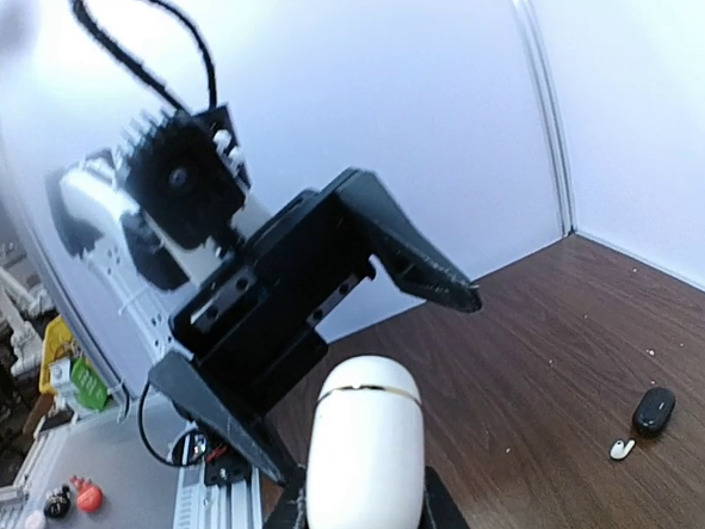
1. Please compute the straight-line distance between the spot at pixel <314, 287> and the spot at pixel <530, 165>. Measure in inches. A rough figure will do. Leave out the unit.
28
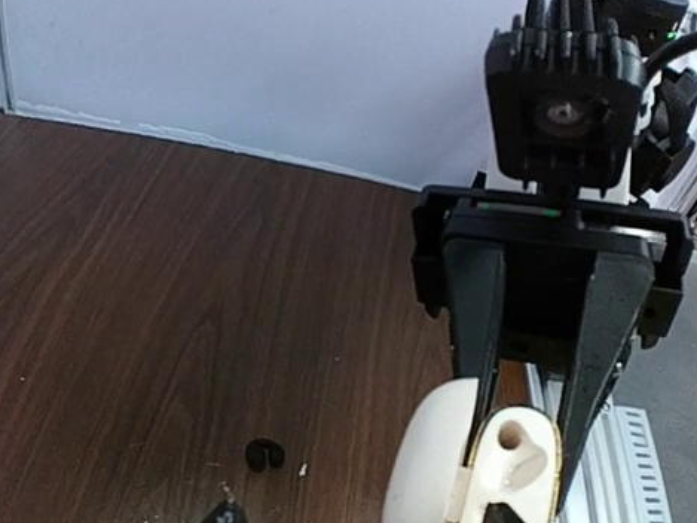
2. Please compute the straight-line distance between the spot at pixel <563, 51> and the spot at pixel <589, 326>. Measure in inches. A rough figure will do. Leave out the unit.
3
